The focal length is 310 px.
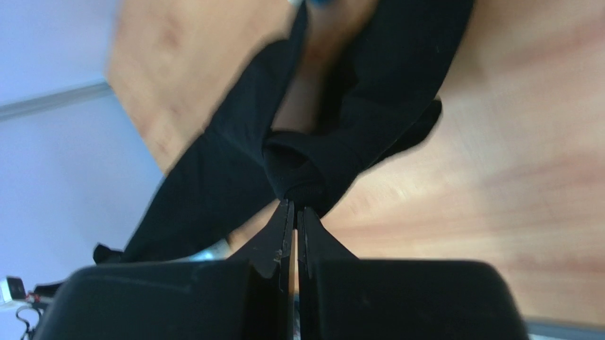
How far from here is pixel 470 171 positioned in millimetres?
292

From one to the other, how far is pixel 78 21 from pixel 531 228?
0.854m

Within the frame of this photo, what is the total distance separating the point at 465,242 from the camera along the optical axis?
330 millimetres

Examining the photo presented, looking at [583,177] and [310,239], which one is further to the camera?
[583,177]

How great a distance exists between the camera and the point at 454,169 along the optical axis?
0.301 metres

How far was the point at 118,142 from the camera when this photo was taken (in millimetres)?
916

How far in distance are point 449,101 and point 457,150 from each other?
0.049 meters

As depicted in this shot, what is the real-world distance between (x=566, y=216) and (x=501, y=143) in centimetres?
8.0

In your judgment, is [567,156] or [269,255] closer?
[269,255]

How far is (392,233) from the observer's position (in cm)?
39.5

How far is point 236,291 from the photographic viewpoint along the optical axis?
0.107 ft

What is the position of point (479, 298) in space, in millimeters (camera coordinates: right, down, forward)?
(19, 13, 31)

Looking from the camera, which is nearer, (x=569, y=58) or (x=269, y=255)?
(x=269, y=255)

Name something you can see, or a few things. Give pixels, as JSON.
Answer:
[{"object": "bunched cloth", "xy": [298, 174]}]

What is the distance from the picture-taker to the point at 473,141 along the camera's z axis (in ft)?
0.909

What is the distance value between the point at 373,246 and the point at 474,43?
28.4 centimetres

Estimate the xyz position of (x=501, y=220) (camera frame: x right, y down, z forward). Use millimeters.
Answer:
(197, 49, 292)

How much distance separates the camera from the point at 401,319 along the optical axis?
30 mm
